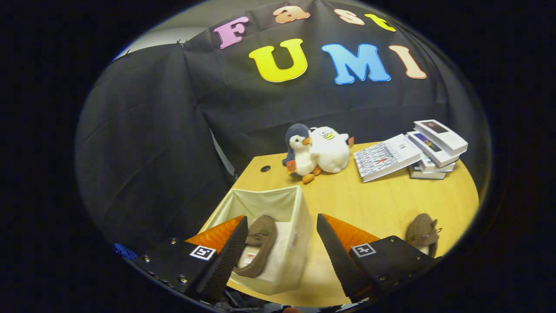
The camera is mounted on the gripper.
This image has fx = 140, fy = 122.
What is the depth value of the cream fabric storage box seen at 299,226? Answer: The range from the camera to the cream fabric storage box seen at 299,226 is 23.9 cm.
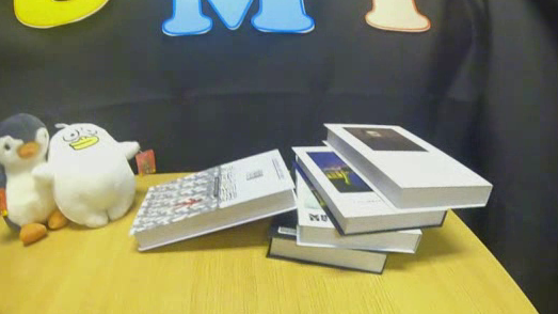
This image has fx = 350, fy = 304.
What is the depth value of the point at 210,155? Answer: The range from the camera to the point at 210,155 is 85.2 cm.
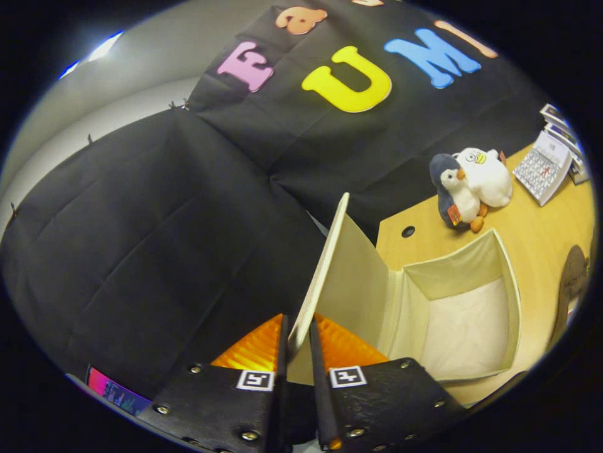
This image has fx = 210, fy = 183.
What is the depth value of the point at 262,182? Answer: The range from the camera to the point at 262,182 is 85.0 cm.
